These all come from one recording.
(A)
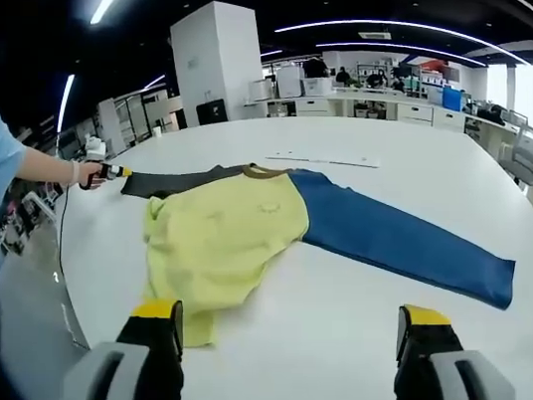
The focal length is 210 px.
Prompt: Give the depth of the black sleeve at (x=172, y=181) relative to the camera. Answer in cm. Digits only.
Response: 54.5

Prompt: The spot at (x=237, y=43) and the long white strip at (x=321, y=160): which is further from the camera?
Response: spot at (x=237, y=43)

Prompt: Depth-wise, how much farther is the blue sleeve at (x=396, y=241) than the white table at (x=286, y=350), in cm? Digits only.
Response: 7.8

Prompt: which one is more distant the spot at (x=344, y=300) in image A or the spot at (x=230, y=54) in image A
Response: spot at (x=230, y=54) in image A

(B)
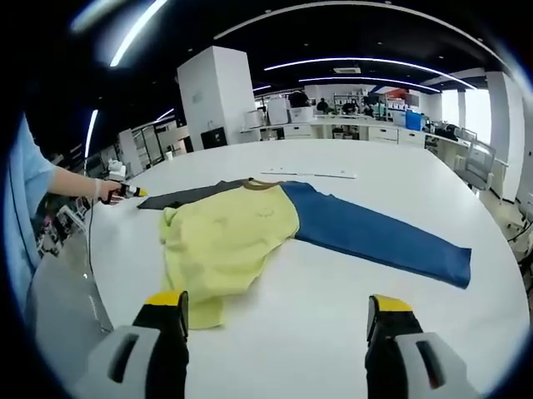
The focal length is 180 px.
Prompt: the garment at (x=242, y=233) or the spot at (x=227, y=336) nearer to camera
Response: spot at (x=227, y=336)

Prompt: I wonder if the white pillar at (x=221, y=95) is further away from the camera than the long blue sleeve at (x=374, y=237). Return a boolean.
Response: true

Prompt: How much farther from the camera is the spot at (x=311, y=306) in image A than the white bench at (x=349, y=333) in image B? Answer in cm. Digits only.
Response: 5.5

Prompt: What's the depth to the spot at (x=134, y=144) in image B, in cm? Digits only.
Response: 409.3

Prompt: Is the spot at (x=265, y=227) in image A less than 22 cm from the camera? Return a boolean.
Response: false

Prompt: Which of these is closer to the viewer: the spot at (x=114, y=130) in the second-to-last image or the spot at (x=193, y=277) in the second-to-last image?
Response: spot at (x=193, y=277) in the second-to-last image

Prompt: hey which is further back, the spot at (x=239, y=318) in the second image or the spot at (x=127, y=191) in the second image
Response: spot at (x=127, y=191) in the second image

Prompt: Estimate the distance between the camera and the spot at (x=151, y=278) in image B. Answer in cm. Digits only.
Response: 23.4

